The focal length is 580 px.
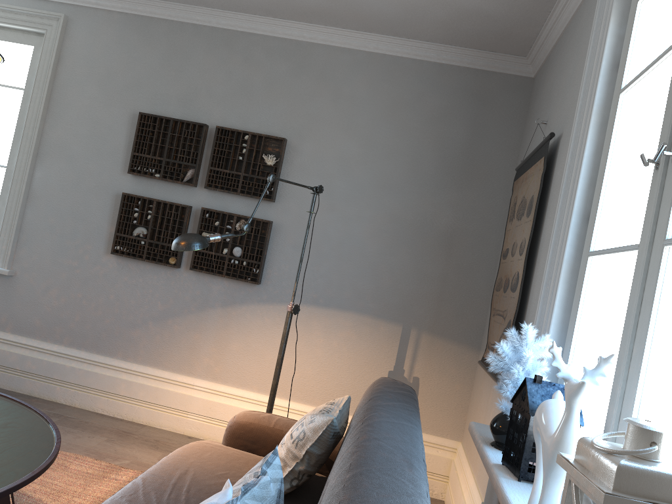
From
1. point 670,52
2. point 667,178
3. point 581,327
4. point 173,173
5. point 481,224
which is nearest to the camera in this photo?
point 667,178

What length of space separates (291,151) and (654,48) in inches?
94.6

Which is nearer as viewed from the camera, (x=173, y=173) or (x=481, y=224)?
(x=481, y=224)

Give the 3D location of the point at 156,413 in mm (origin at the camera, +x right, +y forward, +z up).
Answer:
(-1155, 3744, -1061)

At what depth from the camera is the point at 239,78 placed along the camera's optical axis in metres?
3.85

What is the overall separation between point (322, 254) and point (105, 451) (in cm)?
168

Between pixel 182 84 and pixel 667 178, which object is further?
pixel 182 84

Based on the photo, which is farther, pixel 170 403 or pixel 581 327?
pixel 170 403

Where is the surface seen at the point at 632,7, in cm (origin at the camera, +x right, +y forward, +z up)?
(102, 200, 83)

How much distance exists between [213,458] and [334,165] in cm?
209

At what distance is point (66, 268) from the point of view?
391 cm

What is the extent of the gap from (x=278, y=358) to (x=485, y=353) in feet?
3.74

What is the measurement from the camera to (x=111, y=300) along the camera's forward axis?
12.7 feet

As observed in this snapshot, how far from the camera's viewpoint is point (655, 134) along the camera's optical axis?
62.3 inches

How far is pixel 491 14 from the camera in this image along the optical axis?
312cm

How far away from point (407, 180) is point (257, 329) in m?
1.35

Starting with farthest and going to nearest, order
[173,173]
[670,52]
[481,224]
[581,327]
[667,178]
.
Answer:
[173,173], [481,224], [581,327], [670,52], [667,178]

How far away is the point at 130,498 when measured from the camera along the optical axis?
5.75 ft

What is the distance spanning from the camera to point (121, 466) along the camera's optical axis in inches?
119

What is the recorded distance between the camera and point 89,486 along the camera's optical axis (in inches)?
105

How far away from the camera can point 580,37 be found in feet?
8.37

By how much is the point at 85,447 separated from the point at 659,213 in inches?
119

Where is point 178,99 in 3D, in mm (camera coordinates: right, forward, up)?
(-1055, 3891, 995)
